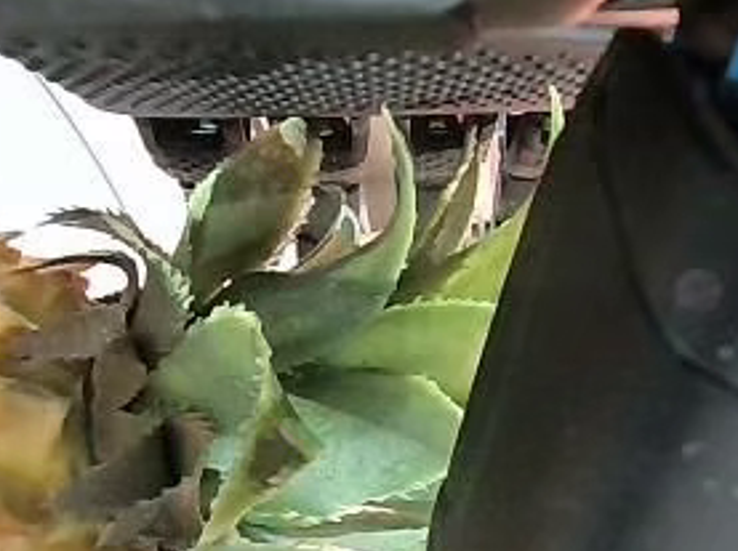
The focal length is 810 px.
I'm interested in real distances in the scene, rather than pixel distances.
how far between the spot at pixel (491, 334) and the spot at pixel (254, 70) 3.3 centimetres or so.
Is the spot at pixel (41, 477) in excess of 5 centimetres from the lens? Yes.
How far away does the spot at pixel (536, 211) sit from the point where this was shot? Depth: 6.6 centimetres.
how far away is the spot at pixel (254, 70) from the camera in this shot Roughly 7.8 centimetres.
